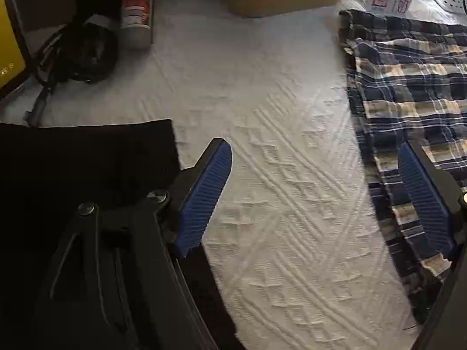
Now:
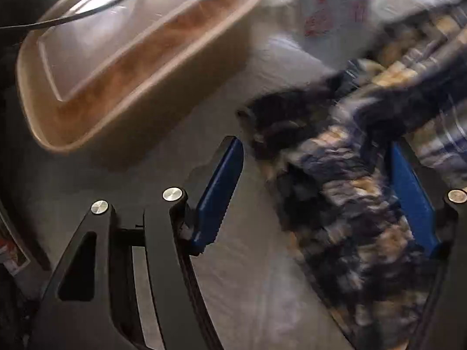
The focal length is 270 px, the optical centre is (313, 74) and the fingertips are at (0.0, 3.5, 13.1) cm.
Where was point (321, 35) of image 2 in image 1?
[380, 8]
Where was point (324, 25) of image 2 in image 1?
[383, 3]
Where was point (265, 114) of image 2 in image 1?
[354, 18]
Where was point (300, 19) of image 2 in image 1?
out of view
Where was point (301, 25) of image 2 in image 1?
out of view
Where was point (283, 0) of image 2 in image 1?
out of view
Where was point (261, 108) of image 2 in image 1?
[353, 14]
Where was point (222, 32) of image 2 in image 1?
out of view
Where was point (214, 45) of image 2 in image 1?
out of view
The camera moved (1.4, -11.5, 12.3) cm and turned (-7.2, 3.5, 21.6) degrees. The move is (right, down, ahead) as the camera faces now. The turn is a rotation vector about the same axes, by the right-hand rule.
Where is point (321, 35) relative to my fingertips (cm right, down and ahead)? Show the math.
Match in image 1: (380, 8)
Lens distortion: too large to triangulate
Estimated depth ~ 18.9 cm
Right of the camera = (x - centre x) * depth / focal length = (321 - 313) * 18.9 / 270 = 0.6 cm
Down from the camera = (y - centre y) * depth / focal length = (35 - 74) * 18.9 / 270 = -2.7 cm
Offset = (right, down, depth) - fingertips = (0.6, -2.7, 18.9) - (0.0, 3.5, 13.1) = (0.6, -6.2, 5.8) cm
Between the fingers? no
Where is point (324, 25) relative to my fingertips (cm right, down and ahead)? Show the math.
Match in image 1: (383, 3)
Lens distortion: too large to triangulate
Estimated depth ~ 18.4 cm
Right of the camera = (x - centre x) * depth / focal length = (324 - 313) * 18.4 / 270 = 0.7 cm
Down from the camera = (y - centre y) * depth / focal length = (25 - 74) * 18.4 / 270 = -3.3 cm
Offset = (right, down, depth) - fingertips = (0.7, -3.3, 18.4) - (0.0, 3.5, 13.1) = (0.7, -6.8, 5.3) cm
Between the fingers? no
